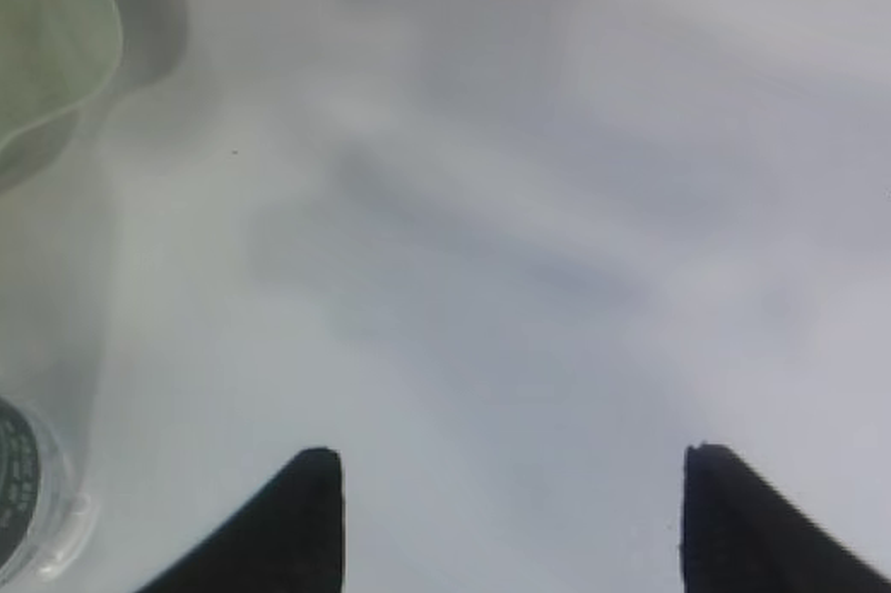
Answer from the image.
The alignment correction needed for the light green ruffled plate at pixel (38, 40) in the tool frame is 16 centimeters to the left and 5 centimeters up.
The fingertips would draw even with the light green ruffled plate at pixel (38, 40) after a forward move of 19 centimeters.
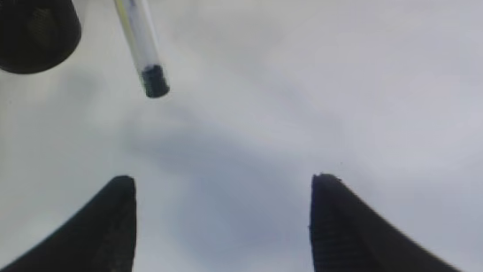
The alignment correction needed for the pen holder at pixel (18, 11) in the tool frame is 14 centimeters to the left and 1 centimeter up.
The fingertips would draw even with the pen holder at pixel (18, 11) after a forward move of 20 centimeters.
